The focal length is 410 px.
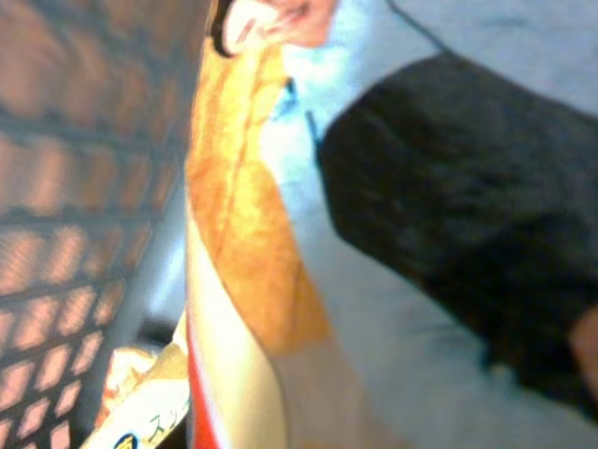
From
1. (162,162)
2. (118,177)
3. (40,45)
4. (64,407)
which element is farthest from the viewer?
(64,407)

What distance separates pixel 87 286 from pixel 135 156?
0.231ft

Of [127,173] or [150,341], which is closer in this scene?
[127,173]

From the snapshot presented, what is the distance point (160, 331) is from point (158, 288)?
1.05 inches

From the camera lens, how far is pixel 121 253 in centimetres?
20.0

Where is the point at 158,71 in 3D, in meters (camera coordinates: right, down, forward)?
(-0.056, -0.061, 0.157)

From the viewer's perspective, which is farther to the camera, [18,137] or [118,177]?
[118,177]

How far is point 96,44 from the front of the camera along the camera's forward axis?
0.411 feet

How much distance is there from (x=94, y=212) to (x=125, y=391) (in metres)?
0.113

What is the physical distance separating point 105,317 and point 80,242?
7.0 cm

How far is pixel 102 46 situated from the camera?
12.8 cm

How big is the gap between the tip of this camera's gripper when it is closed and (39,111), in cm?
10.3

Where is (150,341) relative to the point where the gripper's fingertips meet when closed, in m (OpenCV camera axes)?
(-0.083, 0.037, 0.146)

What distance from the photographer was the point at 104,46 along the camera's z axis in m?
0.128

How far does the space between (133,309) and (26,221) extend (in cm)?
11.4

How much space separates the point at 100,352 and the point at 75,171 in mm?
137

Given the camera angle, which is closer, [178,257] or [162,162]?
[162,162]

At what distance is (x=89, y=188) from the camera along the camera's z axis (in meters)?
0.156

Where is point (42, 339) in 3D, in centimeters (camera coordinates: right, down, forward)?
(-12.1, 5.4, 18.0)

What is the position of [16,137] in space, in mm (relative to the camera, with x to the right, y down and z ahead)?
(-86, -27, 117)

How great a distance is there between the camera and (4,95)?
10.7cm

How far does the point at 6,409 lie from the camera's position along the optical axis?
0.182 m

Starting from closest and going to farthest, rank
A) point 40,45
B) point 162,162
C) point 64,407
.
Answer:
point 40,45, point 162,162, point 64,407

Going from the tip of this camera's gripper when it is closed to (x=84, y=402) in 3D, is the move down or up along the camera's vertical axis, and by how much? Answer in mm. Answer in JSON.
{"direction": "down", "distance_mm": 78}

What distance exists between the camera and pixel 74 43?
0.387 ft

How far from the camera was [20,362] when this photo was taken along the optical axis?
17.4 centimetres
